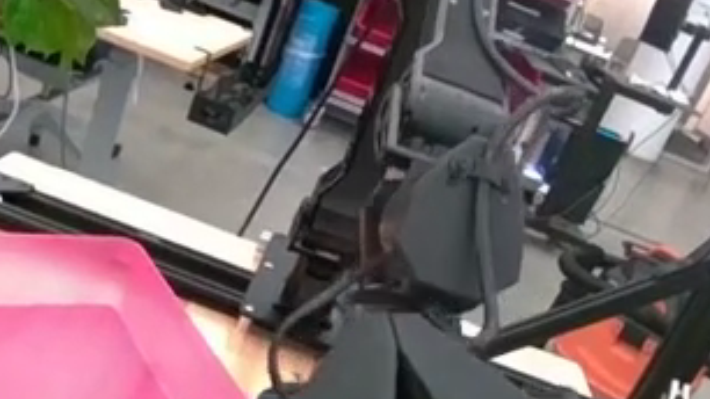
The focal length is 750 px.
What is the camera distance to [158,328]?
63.3 centimetres

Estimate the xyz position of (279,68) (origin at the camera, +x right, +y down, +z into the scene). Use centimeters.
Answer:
(-47.2, -80.9, 466.8)

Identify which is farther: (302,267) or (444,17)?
(302,267)

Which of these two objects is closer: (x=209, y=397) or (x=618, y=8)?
(x=209, y=397)

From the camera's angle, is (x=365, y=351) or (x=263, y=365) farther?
(x=263, y=365)

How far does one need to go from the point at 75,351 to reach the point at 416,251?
0.393 m

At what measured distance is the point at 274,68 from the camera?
4.661 meters

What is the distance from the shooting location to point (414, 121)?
437 mm

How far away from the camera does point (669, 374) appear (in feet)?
2.453

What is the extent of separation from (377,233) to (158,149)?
311.9 cm

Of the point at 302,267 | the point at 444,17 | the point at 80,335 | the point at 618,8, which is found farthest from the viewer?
the point at 618,8

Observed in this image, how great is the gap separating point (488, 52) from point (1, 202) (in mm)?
541

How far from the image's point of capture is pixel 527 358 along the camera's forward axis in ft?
2.912

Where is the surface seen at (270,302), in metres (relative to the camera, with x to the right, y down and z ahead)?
(-0.086, 0.104, 0.754)

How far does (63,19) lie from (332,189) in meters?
0.368

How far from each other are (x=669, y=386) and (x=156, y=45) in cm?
161.9

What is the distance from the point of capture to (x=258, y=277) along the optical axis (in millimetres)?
795

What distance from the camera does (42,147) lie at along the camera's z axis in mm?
2928

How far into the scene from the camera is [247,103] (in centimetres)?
235.2

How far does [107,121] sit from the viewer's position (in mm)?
2517

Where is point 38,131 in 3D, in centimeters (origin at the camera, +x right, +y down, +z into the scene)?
(-126.9, -27.3, 295.7)

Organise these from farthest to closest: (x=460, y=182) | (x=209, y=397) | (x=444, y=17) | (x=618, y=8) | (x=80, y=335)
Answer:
1. (x=618, y=8)
2. (x=80, y=335)
3. (x=209, y=397)
4. (x=444, y=17)
5. (x=460, y=182)

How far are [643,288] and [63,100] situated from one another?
107.25 inches
